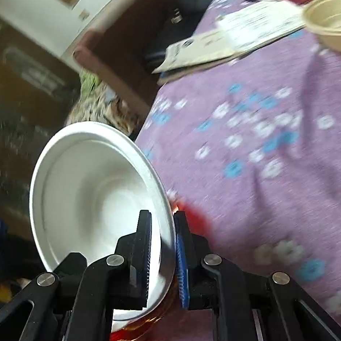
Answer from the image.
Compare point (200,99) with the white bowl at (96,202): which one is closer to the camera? Going with the white bowl at (96,202).
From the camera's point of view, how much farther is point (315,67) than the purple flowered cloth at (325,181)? Point (315,67) is farther by 2.0 inches.
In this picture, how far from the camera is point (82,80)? Estimated at 95.0 inches.
